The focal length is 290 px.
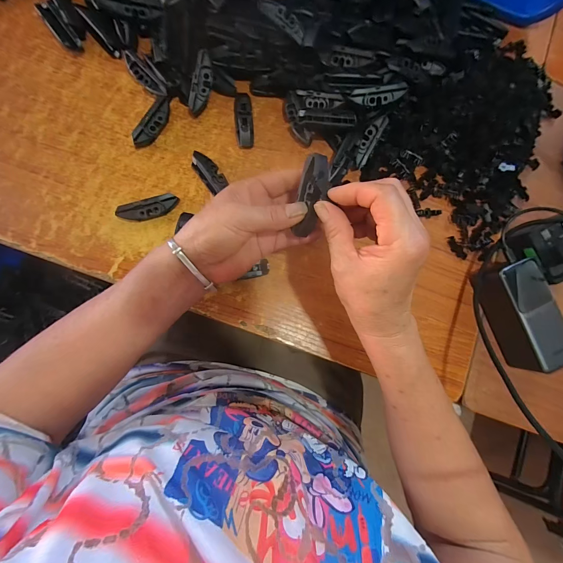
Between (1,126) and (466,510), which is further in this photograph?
(1,126)

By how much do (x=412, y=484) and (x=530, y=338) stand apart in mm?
218

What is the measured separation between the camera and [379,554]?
19.1 cm

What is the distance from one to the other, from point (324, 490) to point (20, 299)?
70.9 centimetres

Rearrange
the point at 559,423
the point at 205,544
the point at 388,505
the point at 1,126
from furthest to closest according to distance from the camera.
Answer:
the point at 559,423 → the point at 1,126 → the point at 388,505 → the point at 205,544

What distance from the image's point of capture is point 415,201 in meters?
0.393

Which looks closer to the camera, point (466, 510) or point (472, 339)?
point (466, 510)

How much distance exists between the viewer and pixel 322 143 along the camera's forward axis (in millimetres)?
397

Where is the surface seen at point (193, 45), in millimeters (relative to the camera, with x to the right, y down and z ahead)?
(-107, -287, 357)

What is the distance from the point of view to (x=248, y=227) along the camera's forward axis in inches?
9.81

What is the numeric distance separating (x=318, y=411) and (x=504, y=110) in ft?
1.500

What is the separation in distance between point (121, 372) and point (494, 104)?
0.527m

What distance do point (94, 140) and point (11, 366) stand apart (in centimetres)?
27.5

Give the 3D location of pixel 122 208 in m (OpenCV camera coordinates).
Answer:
(-0.181, -0.083, 0.335)

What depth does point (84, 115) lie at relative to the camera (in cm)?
36.8

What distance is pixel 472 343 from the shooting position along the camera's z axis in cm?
37.6

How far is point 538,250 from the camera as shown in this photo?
14.09 inches

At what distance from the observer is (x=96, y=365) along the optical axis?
9.73 inches

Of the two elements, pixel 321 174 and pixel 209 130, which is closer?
pixel 321 174

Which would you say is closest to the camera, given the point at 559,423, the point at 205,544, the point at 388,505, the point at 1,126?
the point at 205,544

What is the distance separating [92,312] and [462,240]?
1.433 feet

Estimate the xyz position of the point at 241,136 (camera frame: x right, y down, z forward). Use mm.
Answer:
(-50, -183, 369)

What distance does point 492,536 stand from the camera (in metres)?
0.237
